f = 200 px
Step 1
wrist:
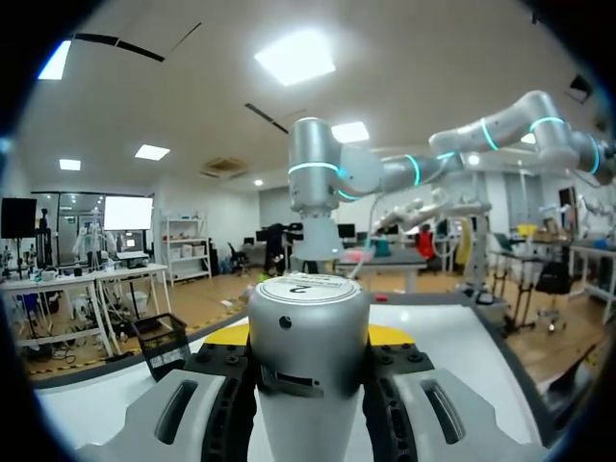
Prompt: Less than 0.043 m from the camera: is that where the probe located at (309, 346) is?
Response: No

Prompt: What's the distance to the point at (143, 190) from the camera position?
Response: 4.03 m

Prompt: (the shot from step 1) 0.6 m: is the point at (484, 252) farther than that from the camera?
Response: Yes

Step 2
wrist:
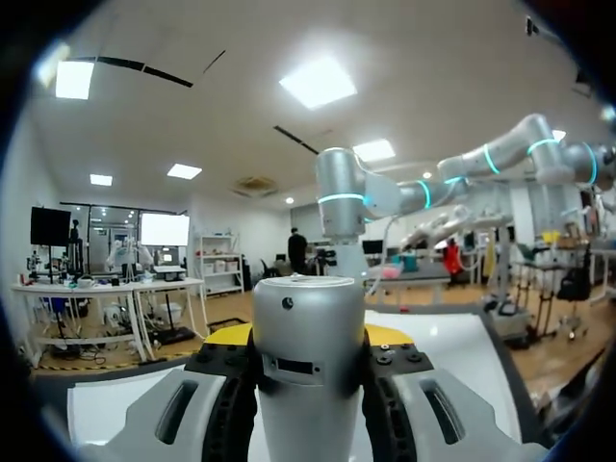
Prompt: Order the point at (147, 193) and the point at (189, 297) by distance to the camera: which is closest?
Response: The point at (189, 297)

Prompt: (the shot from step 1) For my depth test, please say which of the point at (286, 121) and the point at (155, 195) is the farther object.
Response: The point at (155, 195)

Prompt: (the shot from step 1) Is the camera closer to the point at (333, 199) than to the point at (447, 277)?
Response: Yes

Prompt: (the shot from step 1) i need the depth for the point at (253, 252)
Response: 5.76 m

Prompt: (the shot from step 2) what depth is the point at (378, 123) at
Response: 2.37 m

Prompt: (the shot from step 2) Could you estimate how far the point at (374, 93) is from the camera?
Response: 1.78 m

